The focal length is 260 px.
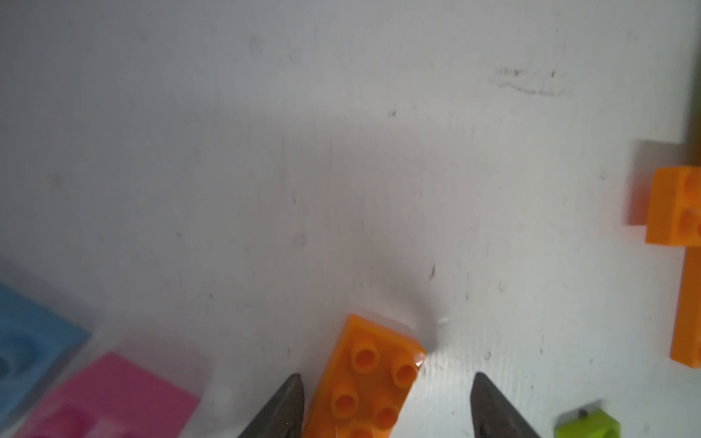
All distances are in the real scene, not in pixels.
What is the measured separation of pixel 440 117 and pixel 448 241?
1.78 inches

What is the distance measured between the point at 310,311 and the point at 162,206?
58 millimetres

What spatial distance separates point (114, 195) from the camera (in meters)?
0.085

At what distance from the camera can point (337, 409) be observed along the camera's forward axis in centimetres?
8.3

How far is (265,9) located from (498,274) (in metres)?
0.125

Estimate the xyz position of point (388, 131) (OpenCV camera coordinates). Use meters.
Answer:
(0.015, -0.030, 0.095)

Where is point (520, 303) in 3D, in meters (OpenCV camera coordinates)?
(0.076, 0.035, 0.107)

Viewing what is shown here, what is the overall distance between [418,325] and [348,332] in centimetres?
3.0

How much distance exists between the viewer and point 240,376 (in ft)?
0.297

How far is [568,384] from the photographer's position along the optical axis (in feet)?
0.373

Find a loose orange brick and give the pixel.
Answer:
(366, 385)

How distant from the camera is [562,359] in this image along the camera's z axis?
112 mm

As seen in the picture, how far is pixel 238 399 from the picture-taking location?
0.091 m

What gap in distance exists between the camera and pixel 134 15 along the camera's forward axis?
0.274ft

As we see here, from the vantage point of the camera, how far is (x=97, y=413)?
72 mm

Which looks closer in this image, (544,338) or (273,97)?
(273,97)
